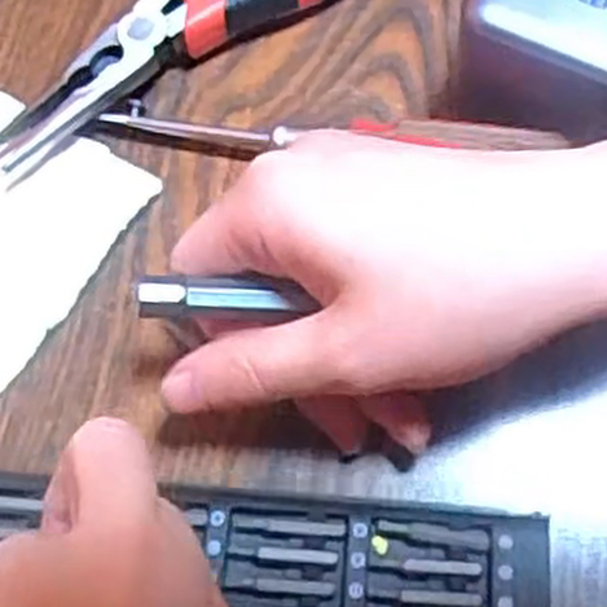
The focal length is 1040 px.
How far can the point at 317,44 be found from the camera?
0.328 meters

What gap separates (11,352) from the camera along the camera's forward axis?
0.294m

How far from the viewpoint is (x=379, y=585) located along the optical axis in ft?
0.842

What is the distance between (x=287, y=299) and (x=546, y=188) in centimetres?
7.0

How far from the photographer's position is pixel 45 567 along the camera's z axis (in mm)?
195

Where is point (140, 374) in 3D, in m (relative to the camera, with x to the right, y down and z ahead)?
(-0.045, 0.019, 0.292)

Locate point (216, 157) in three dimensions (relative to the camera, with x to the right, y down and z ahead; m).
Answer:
(-0.026, -0.045, 0.314)

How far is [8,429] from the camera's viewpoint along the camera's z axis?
0.287 m

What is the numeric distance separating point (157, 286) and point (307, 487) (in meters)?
0.067

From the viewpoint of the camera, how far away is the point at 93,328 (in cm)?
29.7

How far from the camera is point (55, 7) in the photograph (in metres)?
0.339

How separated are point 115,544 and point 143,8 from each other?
18.0 cm

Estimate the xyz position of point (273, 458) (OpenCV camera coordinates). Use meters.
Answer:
(-0.008, 0.041, 0.280)

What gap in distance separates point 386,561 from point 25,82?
7.22 inches

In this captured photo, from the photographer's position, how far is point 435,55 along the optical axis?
1.061 ft

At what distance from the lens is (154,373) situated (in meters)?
0.293
